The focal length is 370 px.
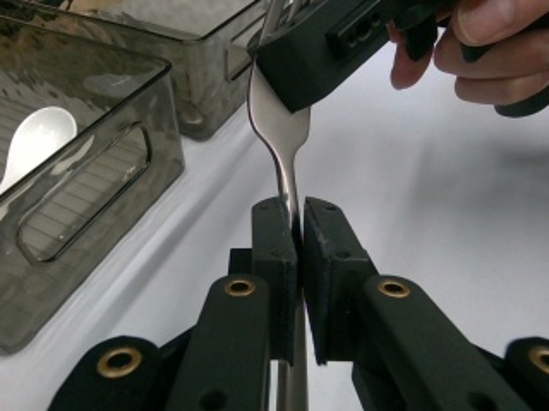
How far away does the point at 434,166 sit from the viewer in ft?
0.886

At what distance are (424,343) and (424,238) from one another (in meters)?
0.185

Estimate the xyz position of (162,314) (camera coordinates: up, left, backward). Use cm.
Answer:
(-5.5, 5.7, -18.7)

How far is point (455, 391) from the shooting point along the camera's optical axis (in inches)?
1.89

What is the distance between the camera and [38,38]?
0.239 m

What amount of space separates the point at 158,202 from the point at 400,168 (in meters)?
0.168

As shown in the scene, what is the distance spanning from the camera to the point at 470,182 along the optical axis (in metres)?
0.262

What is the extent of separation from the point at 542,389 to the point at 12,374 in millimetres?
199

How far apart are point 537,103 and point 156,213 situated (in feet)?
0.680

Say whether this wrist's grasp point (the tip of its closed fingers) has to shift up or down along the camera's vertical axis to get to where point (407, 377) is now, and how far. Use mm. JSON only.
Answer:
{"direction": "down", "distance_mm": 17}

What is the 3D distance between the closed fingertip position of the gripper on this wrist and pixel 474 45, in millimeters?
98

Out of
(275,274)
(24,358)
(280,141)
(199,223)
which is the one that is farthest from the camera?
(199,223)

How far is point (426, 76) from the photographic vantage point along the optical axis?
35.0 cm

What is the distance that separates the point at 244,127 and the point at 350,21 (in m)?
0.165

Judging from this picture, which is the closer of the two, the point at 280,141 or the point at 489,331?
the point at 280,141

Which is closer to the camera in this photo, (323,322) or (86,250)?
(323,322)

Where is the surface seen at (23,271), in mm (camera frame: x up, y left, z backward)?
(-28, 108, -154)

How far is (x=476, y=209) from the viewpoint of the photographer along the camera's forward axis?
24.5 centimetres

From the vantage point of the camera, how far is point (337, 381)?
0.171m

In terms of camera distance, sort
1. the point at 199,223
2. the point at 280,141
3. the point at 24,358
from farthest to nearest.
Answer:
1. the point at 199,223
2. the point at 24,358
3. the point at 280,141

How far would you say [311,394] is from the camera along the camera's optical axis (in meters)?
0.166

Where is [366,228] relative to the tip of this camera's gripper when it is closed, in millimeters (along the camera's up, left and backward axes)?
(-7, -51, -117)

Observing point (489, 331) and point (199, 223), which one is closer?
point (489, 331)

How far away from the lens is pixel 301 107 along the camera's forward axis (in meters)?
0.140

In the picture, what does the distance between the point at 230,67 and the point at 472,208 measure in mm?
191

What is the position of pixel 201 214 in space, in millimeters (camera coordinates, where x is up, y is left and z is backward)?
(-6, 45, -230)

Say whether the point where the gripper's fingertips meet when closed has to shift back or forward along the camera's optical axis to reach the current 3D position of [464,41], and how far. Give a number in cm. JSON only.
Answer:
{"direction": "forward", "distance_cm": 2.6}
